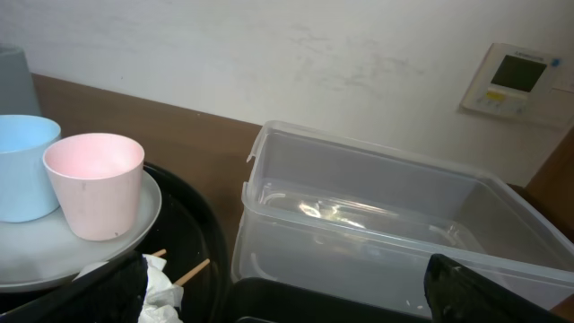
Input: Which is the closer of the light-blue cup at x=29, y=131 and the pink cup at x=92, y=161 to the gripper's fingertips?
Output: The pink cup.
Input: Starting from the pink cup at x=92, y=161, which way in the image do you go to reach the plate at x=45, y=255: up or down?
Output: Down.
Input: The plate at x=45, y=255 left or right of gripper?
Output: Left.
